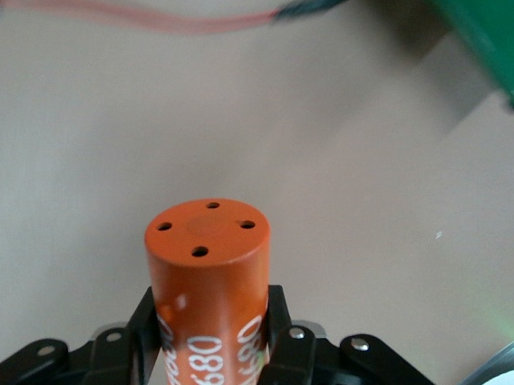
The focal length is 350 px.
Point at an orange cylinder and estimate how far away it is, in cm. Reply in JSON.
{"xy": [208, 245], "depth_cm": 11.4}
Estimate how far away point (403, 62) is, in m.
0.286
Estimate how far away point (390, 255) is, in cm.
35.6
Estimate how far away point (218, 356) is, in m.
0.119
